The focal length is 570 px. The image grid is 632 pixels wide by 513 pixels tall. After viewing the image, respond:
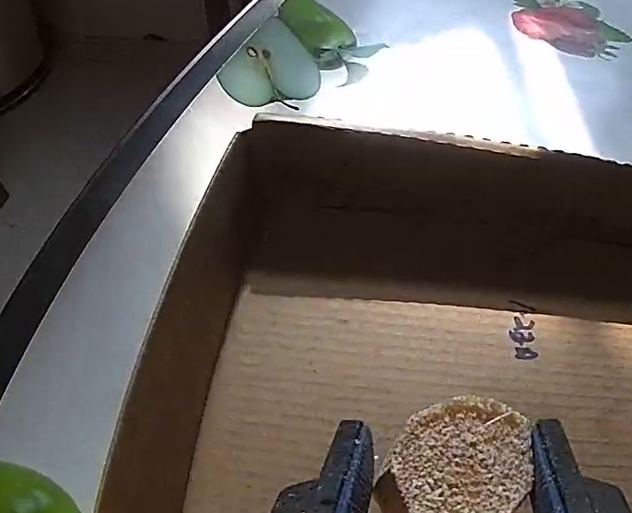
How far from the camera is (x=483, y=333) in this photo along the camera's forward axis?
17.8cm

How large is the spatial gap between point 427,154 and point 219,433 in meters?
0.113

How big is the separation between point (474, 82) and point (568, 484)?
224 millimetres

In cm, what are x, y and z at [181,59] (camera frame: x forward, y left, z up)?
(163.6, 43.5, 59.5)

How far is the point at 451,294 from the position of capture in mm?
188

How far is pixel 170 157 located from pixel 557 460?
0.171 metres

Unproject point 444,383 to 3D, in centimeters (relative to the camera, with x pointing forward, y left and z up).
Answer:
(16.9, -3.9, -3.9)

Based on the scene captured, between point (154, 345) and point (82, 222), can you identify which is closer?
point (154, 345)

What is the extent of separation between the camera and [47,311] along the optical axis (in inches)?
6.83

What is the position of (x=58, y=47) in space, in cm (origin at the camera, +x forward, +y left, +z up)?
(179.2, 95.8, 73.6)

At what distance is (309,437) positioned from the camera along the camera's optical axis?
0.163 m

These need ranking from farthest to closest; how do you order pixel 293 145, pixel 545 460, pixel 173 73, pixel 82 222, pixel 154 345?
pixel 173 73 → pixel 82 222 → pixel 293 145 → pixel 154 345 → pixel 545 460

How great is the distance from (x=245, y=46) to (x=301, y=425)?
6.70 inches

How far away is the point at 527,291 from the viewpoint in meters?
0.186

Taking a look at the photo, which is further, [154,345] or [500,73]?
[500,73]

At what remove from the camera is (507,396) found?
0.164 m

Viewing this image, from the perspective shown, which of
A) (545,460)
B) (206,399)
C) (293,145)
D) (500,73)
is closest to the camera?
(545,460)

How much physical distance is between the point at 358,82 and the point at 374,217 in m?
0.094

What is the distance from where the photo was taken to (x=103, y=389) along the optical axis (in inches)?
6.66

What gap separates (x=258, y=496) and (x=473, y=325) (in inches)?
3.47

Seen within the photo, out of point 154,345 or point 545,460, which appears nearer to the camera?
point 545,460

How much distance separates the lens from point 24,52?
156.8cm

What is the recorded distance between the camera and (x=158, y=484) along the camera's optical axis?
0.475ft
